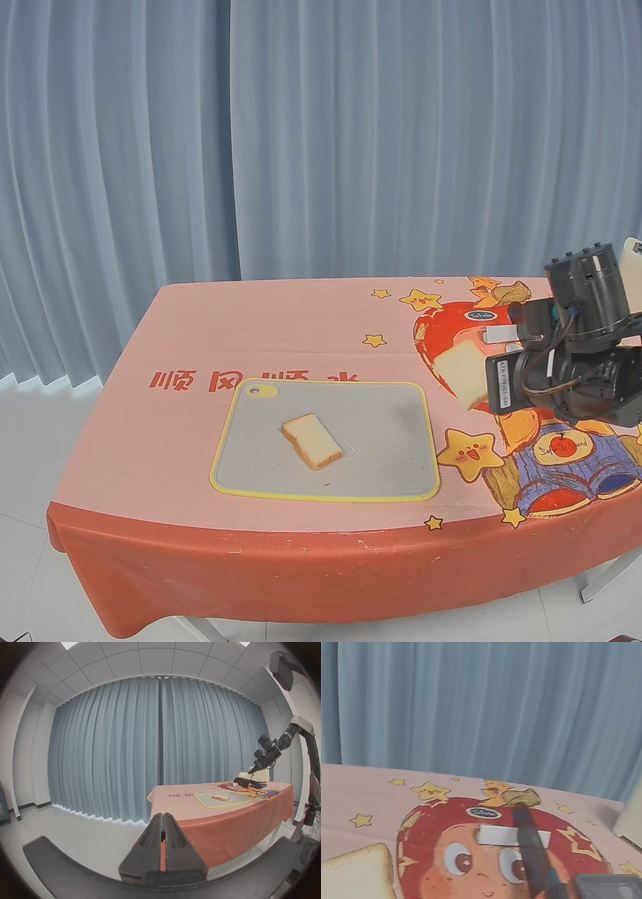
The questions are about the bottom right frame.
The distance from the camera to point [452, 838] minus the distance to point [543, 845] comes out to 65 mm.
The camera's distance to point [538, 779] comes out to 1162 mm.
The direct distance between point [331, 712] and point [371, 686] works out to 234 mm.
The depth of point [371, 686] is 858 mm.
